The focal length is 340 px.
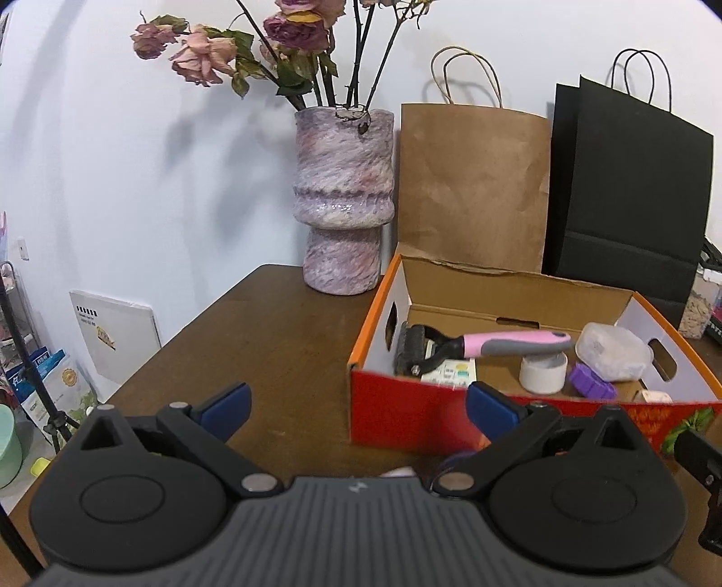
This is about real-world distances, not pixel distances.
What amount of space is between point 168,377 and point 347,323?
20.8cm

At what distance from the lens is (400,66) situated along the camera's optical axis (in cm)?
40.4

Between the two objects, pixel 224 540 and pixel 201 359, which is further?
pixel 201 359

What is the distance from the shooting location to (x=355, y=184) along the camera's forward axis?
37.6cm

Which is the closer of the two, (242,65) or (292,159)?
(242,65)

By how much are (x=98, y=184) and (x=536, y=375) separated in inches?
36.64

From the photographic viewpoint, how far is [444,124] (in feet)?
1.28

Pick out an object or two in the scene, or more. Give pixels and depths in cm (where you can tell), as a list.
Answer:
- black paper bag (632, 189): 30.6 cm
- pink-handled pet brush (492, 343): 28.8 cm
- clear plastic container (616, 346)
- brown paper bag (474, 180): 39.9 cm
- purple lid (591, 387): 25.5 cm
- white tape roll (542, 373): 26.7 cm

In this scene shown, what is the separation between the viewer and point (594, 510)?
42mm

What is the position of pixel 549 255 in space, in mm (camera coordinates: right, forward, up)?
(255, 398, 62)

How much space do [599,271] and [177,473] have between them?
0.47 m

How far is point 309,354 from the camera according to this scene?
1.097 feet

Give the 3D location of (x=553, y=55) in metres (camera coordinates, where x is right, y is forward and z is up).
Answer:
(0.289, 0.338, 0.367)

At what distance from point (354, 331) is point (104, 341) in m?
0.90

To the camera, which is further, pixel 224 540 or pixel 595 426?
pixel 595 426

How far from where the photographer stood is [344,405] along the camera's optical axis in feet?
0.89

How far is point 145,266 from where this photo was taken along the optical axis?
2.187 ft

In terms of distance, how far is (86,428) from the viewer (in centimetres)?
6.6
